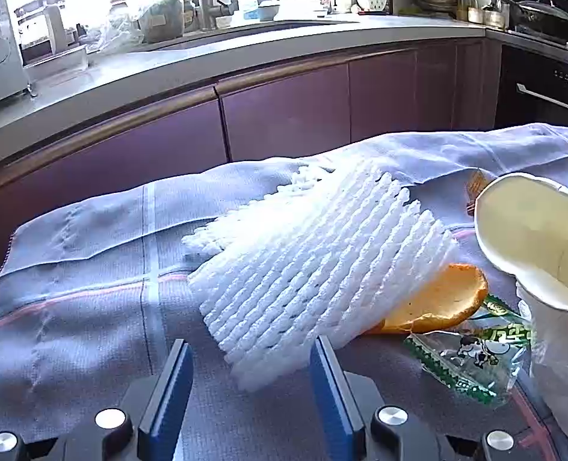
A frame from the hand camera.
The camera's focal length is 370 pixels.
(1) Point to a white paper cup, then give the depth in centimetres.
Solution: (x=541, y=250), 14.1 centimeters
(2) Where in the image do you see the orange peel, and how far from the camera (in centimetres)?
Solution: (x=445, y=302), 17.3 centimeters
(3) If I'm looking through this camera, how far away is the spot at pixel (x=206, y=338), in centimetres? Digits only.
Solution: 17.9
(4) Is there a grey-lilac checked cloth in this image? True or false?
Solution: True
